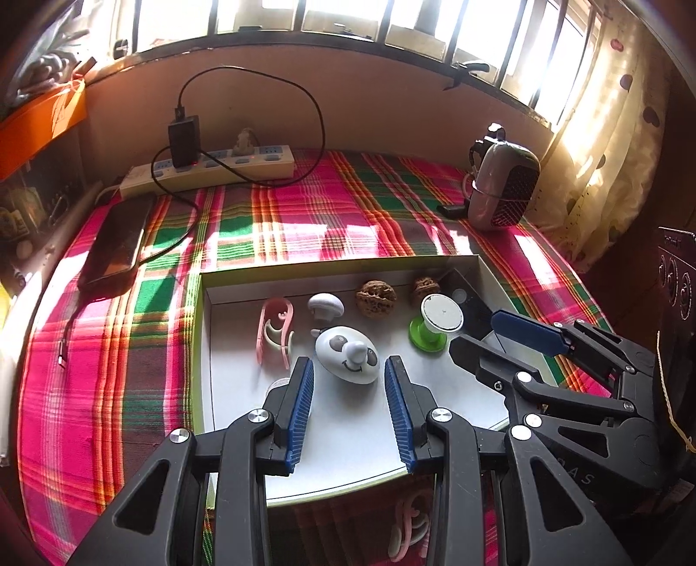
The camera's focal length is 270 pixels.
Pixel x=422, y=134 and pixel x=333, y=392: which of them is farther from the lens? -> pixel x=422, y=134
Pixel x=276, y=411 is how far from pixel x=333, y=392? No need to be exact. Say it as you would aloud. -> nine centimetres
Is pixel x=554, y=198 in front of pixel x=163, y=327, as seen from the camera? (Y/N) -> N
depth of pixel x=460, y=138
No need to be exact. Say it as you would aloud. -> forty-six centimetres
